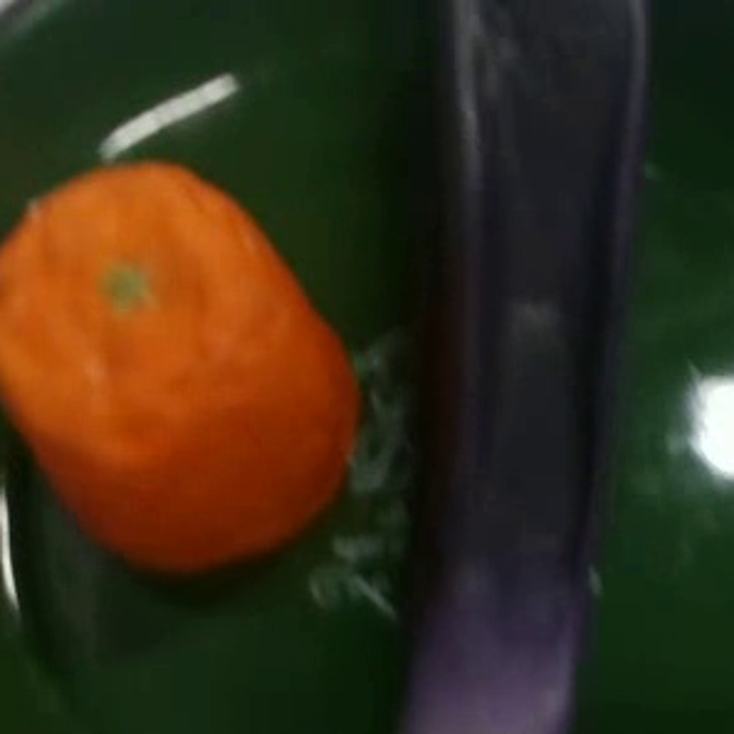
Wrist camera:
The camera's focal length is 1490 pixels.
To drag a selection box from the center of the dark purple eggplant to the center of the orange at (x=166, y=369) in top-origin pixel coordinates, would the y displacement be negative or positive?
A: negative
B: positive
B: positive

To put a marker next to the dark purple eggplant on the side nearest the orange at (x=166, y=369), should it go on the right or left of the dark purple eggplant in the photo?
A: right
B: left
B: left

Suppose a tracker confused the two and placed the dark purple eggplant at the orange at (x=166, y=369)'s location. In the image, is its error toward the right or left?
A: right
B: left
B: left

